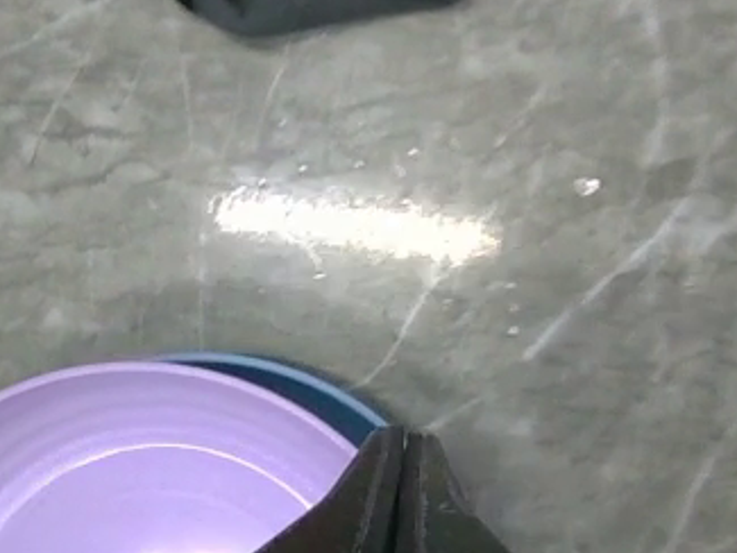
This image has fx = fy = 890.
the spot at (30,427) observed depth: 29.1 centimetres
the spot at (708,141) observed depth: 31.8 centimetres
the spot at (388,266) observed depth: 33.2 centimetres
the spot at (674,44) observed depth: 32.0 centimetres
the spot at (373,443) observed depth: 13.8 centimetres
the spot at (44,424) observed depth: 29.2 centimetres
